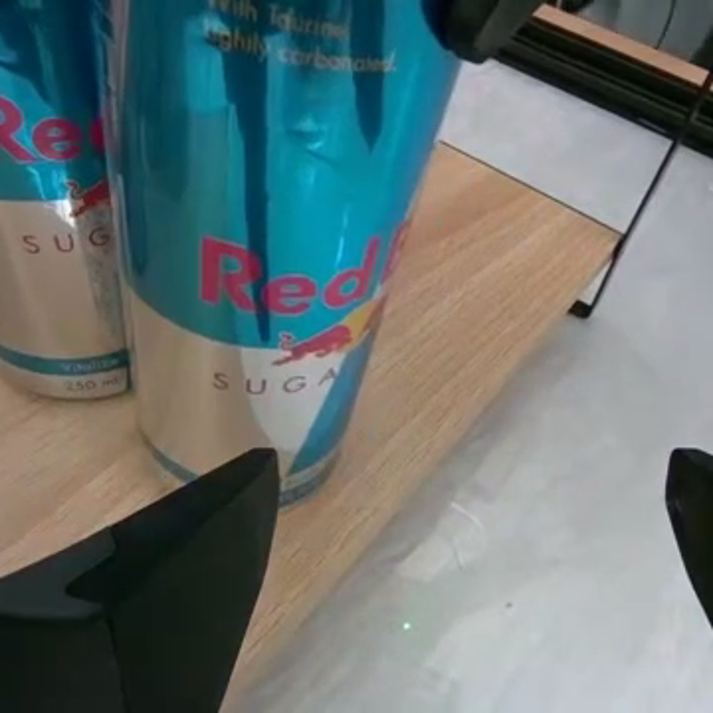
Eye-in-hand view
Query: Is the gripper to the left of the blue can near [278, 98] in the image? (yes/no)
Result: No
